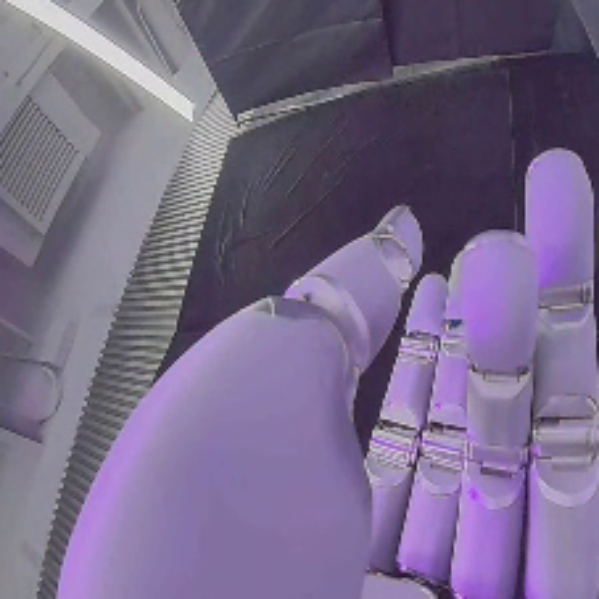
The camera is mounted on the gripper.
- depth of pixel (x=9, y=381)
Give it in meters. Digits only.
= 1.39
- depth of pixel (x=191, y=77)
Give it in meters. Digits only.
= 2.13
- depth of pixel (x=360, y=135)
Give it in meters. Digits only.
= 1.11
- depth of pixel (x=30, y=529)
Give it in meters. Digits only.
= 1.04
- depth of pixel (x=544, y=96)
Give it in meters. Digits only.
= 0.86
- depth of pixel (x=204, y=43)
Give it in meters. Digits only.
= 1.25
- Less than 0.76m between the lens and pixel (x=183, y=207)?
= Nope
